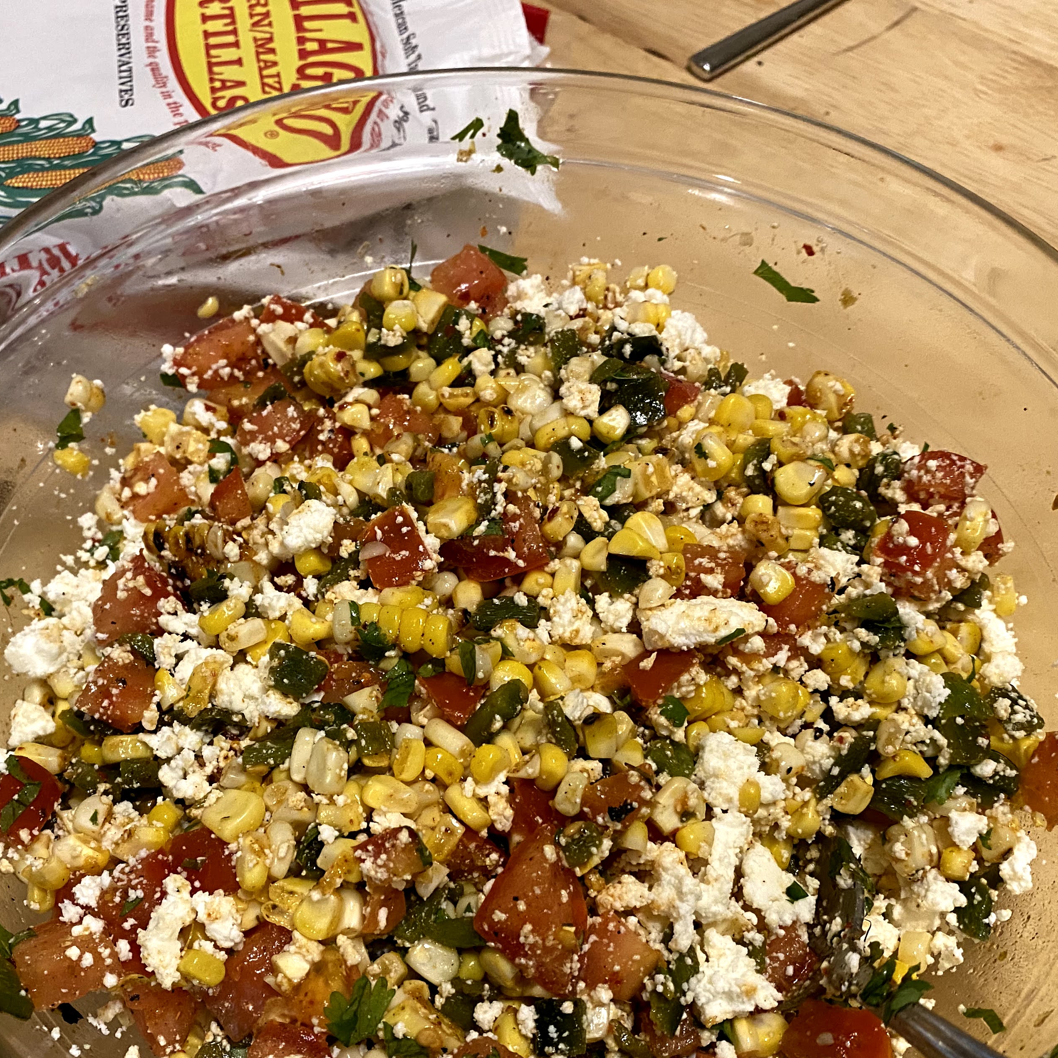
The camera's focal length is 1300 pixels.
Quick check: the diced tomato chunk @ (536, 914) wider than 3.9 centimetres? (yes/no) No
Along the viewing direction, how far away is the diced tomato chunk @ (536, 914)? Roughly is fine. 23 centimetres
